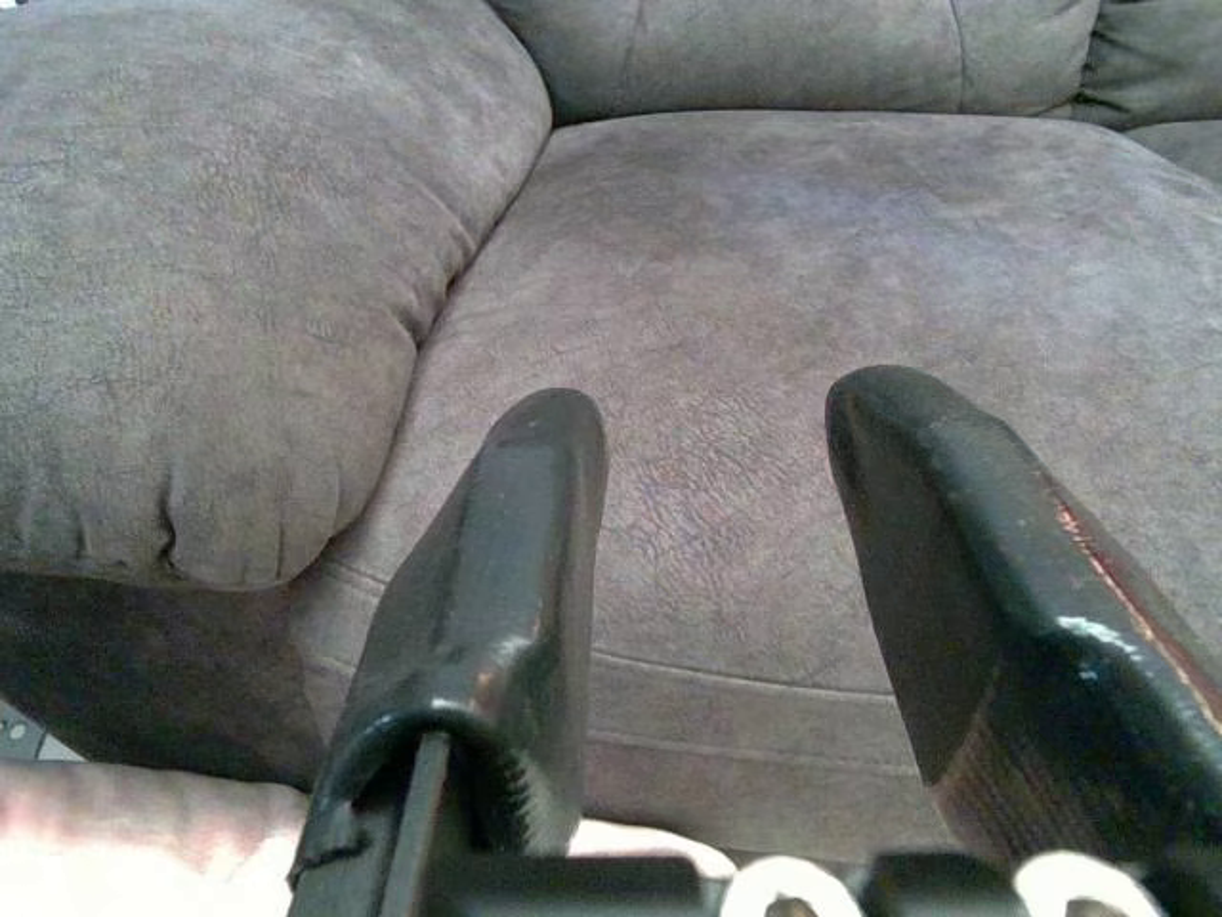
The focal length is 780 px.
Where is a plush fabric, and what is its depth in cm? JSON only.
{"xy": [613, 58], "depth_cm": 59.7}
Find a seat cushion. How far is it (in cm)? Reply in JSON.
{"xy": [690, 268], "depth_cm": 38.9}
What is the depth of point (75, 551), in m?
0.235
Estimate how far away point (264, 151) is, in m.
0.310
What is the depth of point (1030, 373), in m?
0.330
